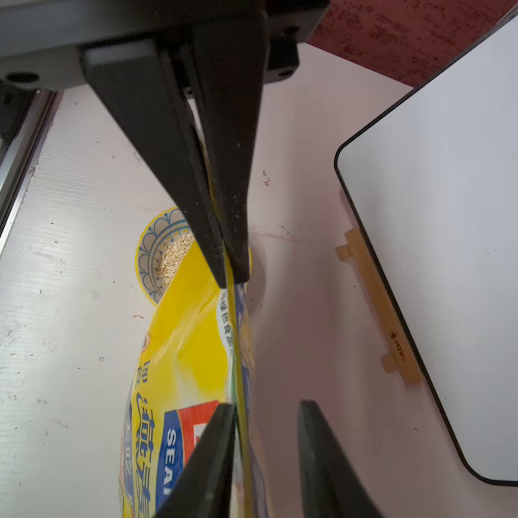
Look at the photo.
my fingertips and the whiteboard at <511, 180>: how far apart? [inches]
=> 13.4in away.
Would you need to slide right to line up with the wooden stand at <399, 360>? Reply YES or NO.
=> YES.
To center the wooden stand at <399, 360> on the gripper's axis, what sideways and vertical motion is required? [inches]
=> It's 6.5in to the right and 7.2in down in the gripper's frame.
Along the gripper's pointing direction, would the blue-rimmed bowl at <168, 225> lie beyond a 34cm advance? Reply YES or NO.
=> NO.
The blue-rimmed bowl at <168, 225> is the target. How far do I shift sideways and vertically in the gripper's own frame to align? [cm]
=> Shift 10.8cm to the left and 3.2cm down.
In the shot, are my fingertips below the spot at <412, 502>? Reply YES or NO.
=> NO.
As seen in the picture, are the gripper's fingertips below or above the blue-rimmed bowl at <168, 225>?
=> In the picture, the gripper's fingertips are below the blue-rimmed bowl at <168, 225>.
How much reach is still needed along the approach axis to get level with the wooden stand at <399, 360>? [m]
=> Close to 0.206m.
